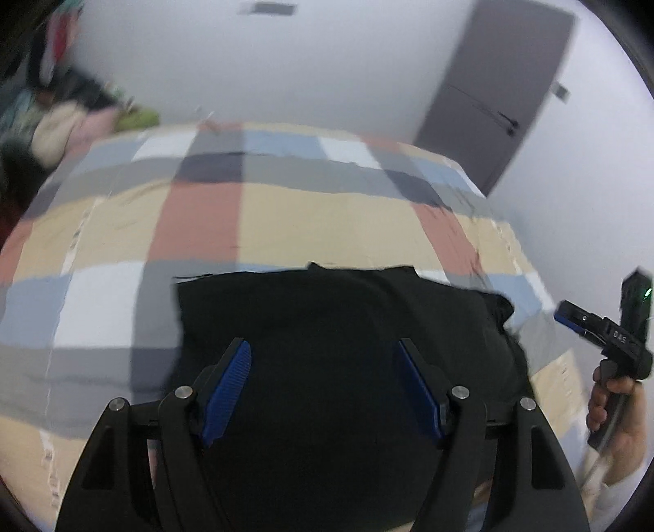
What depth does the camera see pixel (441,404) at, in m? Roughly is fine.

Looks like 0.07 m.

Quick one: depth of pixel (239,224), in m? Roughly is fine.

Roughly 0.48 m from the viewpoint.

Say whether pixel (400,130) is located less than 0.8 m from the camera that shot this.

No

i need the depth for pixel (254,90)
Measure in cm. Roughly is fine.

135 cm from the camera.

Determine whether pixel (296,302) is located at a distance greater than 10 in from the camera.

Yes

